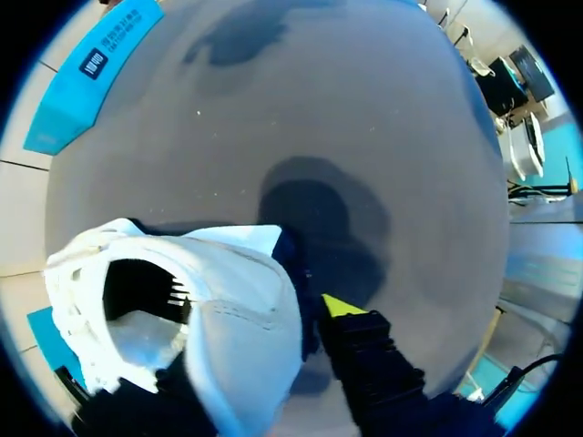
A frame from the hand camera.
[INFO] pixel (251, 150) observed depth: 14.6 cm.
[INFO] range to pixel (215, 120): 14.8 cm.
[INFO] deeper of pixel (159, 252) and pixel (132, 177): Pixel (132, 177).
[INFO] pixel (190, 212) z distance from camera: 14.7 cm.
[INFO] distance between pixel (284, 76) and pixel (272, 100): 3.4 cm.
